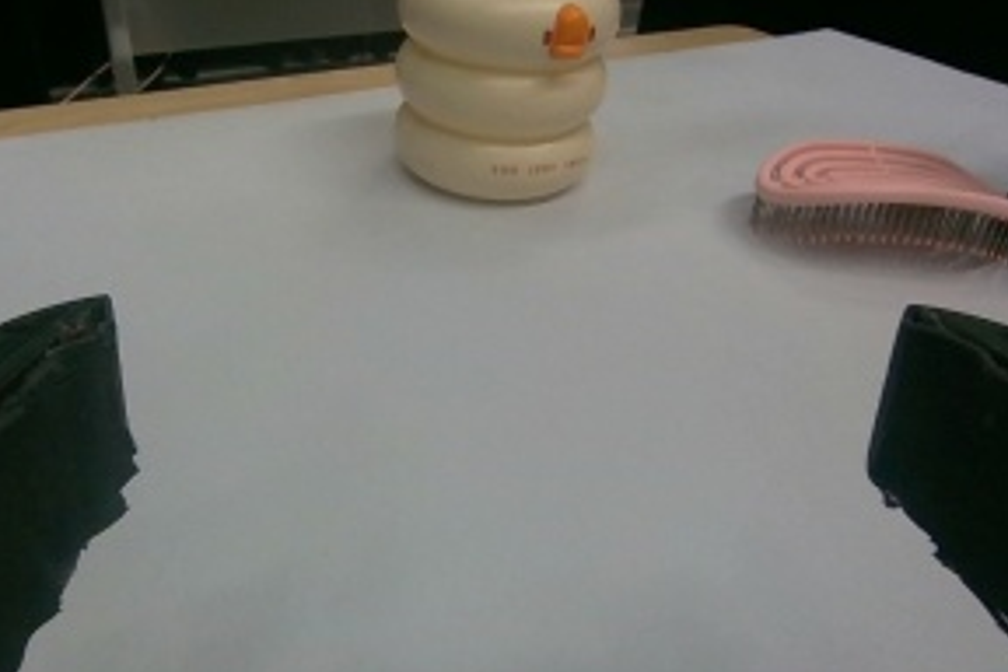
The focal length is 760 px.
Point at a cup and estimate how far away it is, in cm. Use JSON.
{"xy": [505, 12], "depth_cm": 31.7}
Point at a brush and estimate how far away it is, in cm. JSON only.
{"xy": [845, 190], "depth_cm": 33.6}
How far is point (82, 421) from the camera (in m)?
0.08
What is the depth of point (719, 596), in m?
0.20
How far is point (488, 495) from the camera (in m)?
0.22
